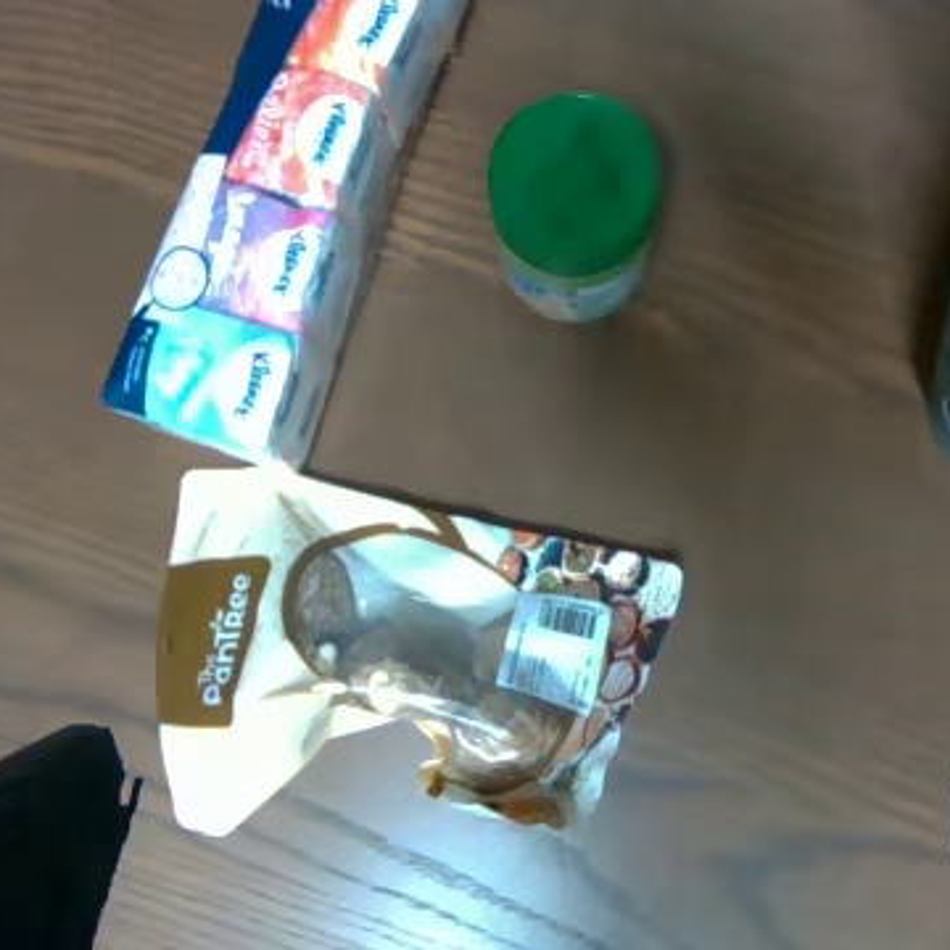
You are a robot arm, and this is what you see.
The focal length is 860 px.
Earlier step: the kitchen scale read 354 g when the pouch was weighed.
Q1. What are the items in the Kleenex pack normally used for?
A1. Wiping noses or hands

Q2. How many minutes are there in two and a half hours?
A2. There are 150 minutes in two and a half hours.

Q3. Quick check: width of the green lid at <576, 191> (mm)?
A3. The green lid at <576, 191>: about 64 millimetres.

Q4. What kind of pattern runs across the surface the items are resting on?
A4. Wood grain

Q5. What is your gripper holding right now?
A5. Nothing visible

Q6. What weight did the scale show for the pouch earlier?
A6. The scale showed 354 g.

